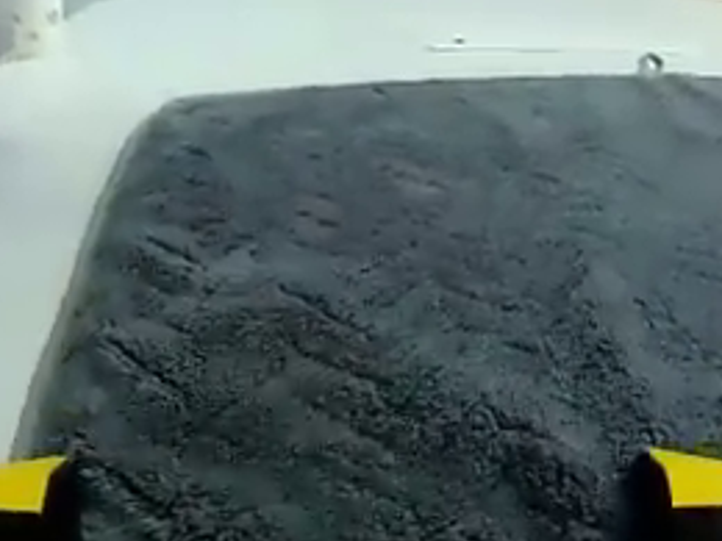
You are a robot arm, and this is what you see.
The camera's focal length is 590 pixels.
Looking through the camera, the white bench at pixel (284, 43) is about 47.5cm away.
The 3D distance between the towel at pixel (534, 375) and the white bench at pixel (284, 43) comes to 41.2cm.
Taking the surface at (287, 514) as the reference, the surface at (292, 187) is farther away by 12.3cm.
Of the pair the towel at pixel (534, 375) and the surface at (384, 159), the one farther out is the surface at (384, 159).
